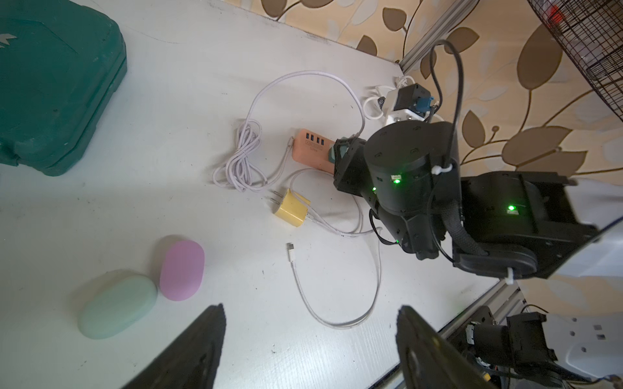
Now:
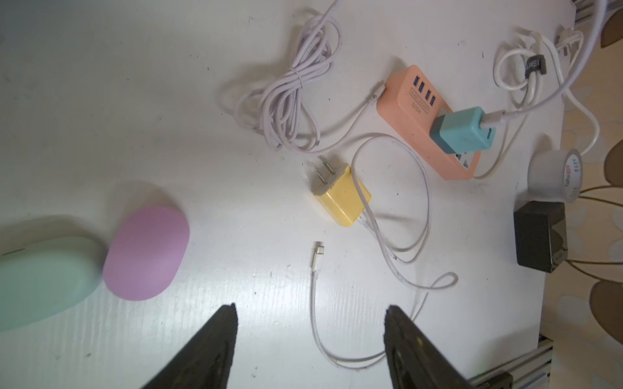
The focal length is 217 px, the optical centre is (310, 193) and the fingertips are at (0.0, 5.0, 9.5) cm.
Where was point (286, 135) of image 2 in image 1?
[246, 183]
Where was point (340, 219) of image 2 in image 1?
[295, 222]
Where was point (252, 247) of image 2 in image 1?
[245, 257]
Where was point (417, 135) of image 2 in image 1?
[322, 163]
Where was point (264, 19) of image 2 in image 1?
[216, 131]
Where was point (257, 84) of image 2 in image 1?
[222, 163]
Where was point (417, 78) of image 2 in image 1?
[307, 134]
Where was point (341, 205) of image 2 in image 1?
[292, 212]
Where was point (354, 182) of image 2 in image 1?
[295, 196]
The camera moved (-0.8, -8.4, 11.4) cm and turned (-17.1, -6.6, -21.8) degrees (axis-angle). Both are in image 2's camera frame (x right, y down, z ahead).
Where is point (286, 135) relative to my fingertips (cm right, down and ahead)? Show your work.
In image 1: (246, 183)
Lens distortion: small, but non-square pixels can throw off triangulation
Depth by eye ≈ 19.8 cm
Right of the camera ≈ -2.2 cm
Down from the camera ≈ -5.0 cm
From the fingertips = (right, down, depth) - fingertips = (-2.2, -5.0, 19.8) - (0.0, 5.0, 9.5) = (-2.2, -10.0, 10.3) cm
Between the fingers? no
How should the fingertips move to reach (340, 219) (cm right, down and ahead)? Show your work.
In image 1: (295, 222)
Lens distortion: small
With the camera's turn undone = (295, 222) rotated by (17.1, 6.6, 21.8) degrees = (322, 155)
Disparity in y = 155 - 219 = -64 px
Pixels from centre = 155 - 193 = -38 px
Depth = (focal length × move down - pixels from centre × move ahead) / disparity = (217 × (-8.4) - (-38) × 11.4) / (-64) = (-1822.8 - (-433.2)) / (-64) = -1389.6 / (-64) = 21.7 cm
Right of the camera ≈ 3.0 cm
Down from the camera ≈ 2.4 cm
From the fingertips = (right, down, depth) - fingertips = (3.0, 2.4, 21.7) - (0.0, 5.0, 9.5) = (3.0, -2.6, 12.2) cm
Between the fingers? no
